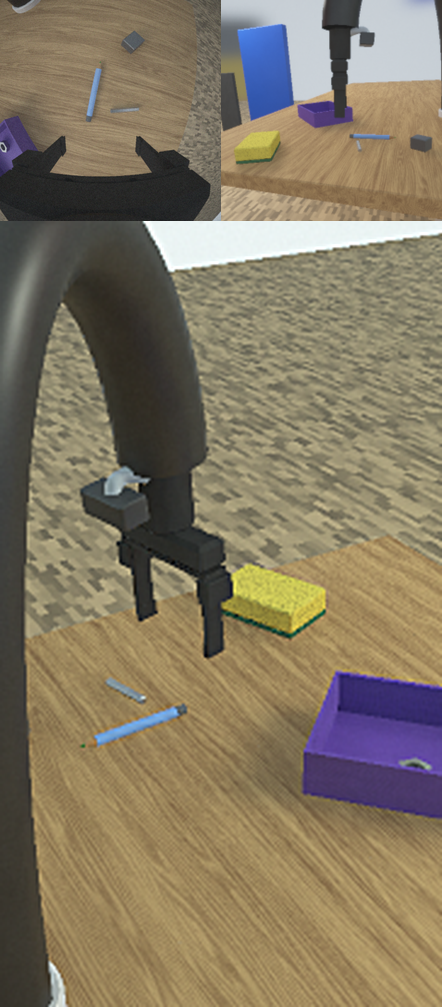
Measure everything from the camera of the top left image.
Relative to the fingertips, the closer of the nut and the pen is the pen.
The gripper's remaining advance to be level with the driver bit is 5.9 centimetres.
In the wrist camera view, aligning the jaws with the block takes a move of 5.2 centimetres right and 15.3 centimetres up.
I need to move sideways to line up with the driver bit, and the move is 4.1 centimetres right.
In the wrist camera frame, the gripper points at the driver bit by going up.
